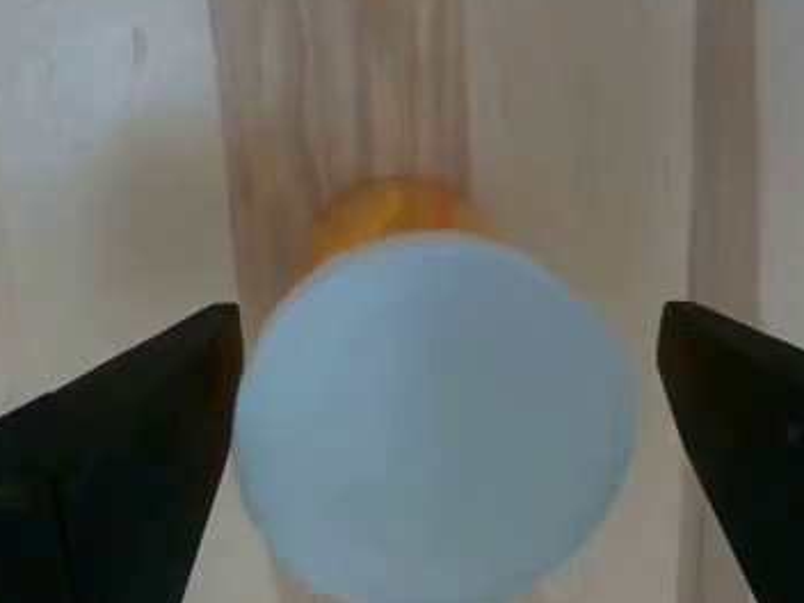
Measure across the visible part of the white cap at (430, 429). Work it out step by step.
Real span ≈ 4.5 cm
Endpoints: (282, 303), (574, 552)
Apparent span = √((574 − 282)² + (552 − 303)²) = 384 px
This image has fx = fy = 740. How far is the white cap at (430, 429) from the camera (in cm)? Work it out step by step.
Depth = focal length × real span ÷ apparent span = 740 × 4.5 ÷ 384 = 8.7 cm
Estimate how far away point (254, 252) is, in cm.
14.6
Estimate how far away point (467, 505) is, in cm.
8.4
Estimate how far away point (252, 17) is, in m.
0.14
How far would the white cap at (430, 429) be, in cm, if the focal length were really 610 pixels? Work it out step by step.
Depth = focal length × real span ÷ apparent span = 610 × 4.5 ÷ 384 = 7.1 cm
